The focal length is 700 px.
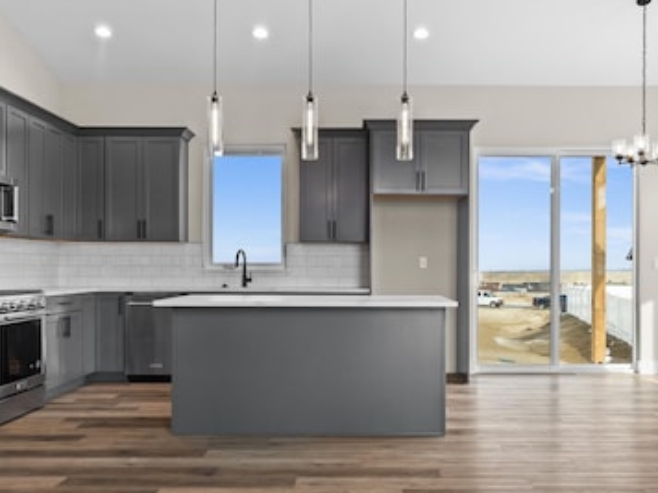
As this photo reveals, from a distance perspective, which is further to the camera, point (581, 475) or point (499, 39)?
point (499, 39)

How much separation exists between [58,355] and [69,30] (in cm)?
303

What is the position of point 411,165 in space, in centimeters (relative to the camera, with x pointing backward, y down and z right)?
(-689, -80, 82)

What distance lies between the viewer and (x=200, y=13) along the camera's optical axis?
21.3 ft

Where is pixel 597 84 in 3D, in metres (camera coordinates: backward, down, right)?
(-7.35, -1.71, 2.85)

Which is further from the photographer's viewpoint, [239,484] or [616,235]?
[616,235]

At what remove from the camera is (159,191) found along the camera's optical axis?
23.4ft

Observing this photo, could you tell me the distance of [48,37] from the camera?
269 inches

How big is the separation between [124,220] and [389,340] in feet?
11.9

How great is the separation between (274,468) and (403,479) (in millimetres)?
749

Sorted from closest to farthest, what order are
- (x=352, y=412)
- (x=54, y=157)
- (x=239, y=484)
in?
(x=239, y=484)
(x=352, y=412)
(x=54, y=157)

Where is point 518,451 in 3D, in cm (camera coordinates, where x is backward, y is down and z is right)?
(-418, 126, 116)

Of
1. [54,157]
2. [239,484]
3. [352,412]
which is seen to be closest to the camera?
[239,484]

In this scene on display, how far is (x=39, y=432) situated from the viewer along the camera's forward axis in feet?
15.8

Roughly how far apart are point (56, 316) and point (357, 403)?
2.97m

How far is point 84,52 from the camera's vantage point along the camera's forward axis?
705cm

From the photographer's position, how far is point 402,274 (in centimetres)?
738

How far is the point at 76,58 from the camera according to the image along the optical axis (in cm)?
714

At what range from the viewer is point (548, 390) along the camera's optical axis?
628cm

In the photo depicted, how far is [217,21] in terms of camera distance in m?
6.54

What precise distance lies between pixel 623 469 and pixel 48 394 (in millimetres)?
4589

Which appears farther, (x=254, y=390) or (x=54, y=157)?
(x=54, y=157)

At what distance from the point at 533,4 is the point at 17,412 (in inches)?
215
